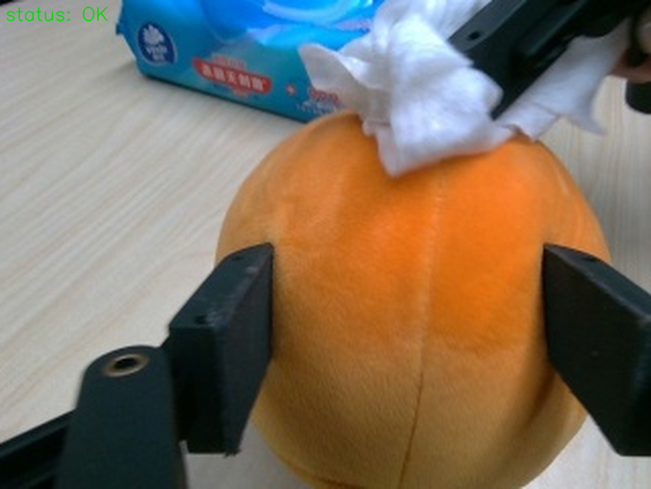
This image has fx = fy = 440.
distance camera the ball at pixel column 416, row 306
Estimated at 8.0 cm.

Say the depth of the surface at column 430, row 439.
About 8.0 cm.

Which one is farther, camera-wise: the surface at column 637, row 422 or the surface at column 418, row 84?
The surface at column 418, row 84 is farther.

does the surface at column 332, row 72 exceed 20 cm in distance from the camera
nope

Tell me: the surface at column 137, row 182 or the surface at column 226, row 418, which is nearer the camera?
The surface at column 226, row 418.

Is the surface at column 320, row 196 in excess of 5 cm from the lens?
yep

